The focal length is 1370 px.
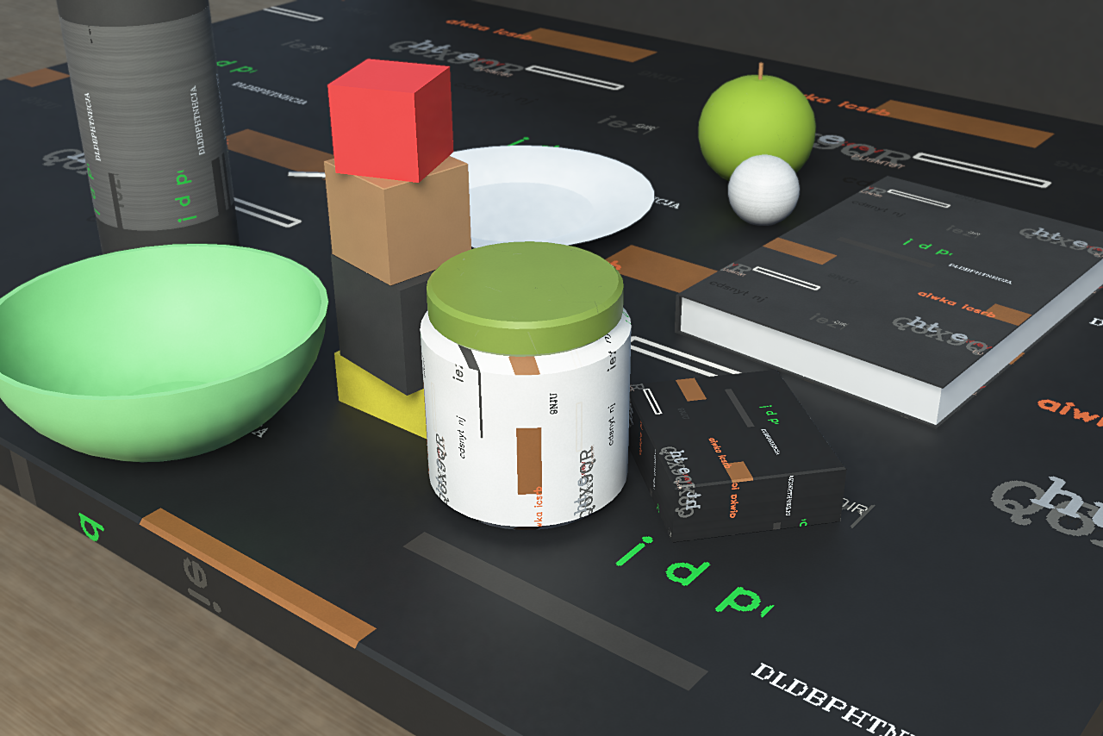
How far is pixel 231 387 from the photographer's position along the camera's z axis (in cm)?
56.0

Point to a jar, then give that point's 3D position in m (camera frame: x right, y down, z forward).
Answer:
(526, 383), at (-0.009, 0.006, 0.520)

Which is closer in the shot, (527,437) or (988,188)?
(527,437)

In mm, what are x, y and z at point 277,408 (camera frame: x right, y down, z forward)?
(-120, 18, 599)

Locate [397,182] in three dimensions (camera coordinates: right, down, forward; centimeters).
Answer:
(-6.4, -7.7, 56.9)

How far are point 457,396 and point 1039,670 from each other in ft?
0.775

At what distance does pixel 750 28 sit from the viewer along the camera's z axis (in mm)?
1192

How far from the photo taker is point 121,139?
0.710 meters

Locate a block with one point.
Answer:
(399, 221)

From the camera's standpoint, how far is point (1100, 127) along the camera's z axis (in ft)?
3.238

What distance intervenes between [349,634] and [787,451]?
0.629 ft

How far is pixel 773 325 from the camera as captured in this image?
67.0cm

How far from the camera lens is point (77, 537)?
79.62 inches

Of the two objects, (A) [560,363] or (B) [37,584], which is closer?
(A) [560,363]

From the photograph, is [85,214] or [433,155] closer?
[433,155]

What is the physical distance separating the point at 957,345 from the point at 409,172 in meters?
0.275

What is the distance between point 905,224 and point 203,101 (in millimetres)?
394

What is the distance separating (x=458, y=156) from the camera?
35.54 inches

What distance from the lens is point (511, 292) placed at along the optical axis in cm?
53.6
